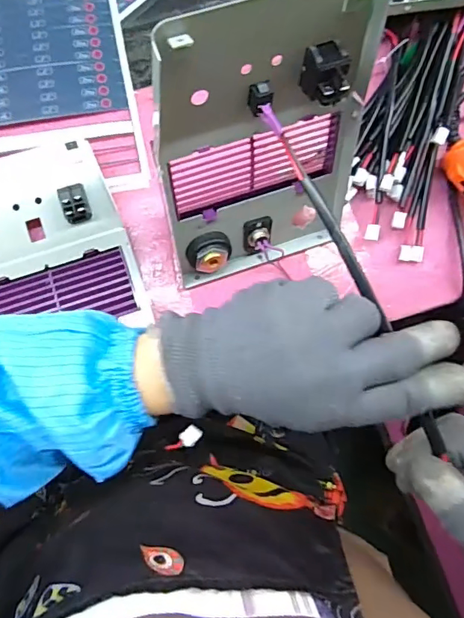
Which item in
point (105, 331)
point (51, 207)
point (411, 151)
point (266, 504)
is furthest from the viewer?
point (411, 151)

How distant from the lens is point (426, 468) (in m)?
0.28

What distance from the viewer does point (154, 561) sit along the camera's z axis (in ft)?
0.86

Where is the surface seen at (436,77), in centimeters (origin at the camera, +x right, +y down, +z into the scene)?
(19.3, -22.2, 45.1)

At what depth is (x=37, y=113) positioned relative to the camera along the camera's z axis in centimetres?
42.2

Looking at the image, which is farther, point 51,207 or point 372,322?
point 51,207

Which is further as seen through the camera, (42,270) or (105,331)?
(42,270)

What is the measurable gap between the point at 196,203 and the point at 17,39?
26.6cm

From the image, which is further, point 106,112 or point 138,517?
point 106,112

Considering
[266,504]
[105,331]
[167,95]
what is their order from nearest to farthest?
1. [167,95]
2. [105,331]
3. [266,504]

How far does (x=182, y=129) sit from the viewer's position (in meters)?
0.29

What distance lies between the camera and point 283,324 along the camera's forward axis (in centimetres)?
25.2

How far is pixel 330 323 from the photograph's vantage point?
0.839 ft

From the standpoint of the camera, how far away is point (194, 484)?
1.149 ft

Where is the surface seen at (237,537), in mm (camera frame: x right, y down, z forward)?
(1, 127, 289)

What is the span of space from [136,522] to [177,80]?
0.27 m

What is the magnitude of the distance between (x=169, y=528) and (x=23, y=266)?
0.799 ft

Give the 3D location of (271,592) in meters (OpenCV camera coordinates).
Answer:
(0.018, 0.136, 0.255)

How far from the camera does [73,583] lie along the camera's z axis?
10.17 inches

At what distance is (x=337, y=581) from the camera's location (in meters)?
0.27

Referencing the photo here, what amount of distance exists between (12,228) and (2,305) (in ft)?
0.22

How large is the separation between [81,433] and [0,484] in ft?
0.21

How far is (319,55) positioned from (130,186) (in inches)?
8.09
